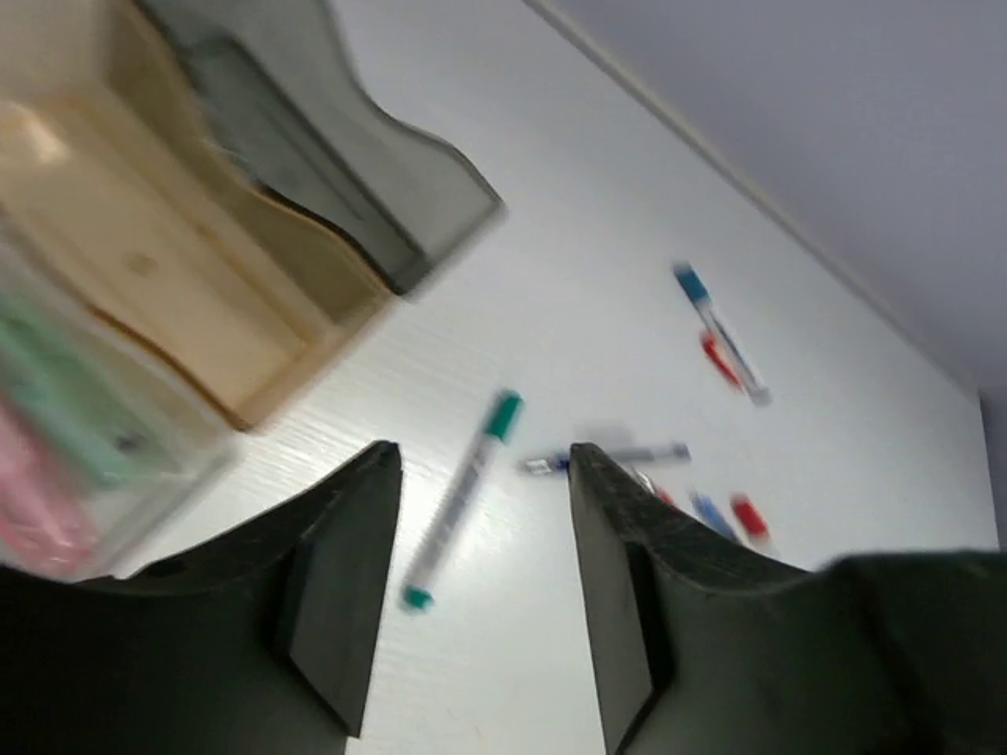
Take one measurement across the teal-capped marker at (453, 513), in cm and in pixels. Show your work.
Physical size ~ 12.3 cm
Edges: (410, 608), (510, 391)
Size in pixels = sqrt((510 - 410)**2 + (608 - 391)**2) = 239 px
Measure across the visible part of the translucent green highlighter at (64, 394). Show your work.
Physical size ~ 2.7 cm
Edges: (33, 424), (92, 370)
Size in pixels = sqrt((92 - 33)**2 + (424 - 370)**2) = 80 px
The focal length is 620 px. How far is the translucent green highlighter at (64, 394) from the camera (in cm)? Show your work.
Distance from the camera = focal length * physical size / size in pixels = 620 * 2.7 / 80 = 20.9 cm
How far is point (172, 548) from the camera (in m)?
0.23
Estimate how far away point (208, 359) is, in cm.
25.7
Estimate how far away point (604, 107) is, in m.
0.47
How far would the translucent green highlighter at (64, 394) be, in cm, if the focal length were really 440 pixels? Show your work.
Distance from the camera = focal length * physical size / size in pixels = 440 * 2.7 / 80 = 14.8 cm
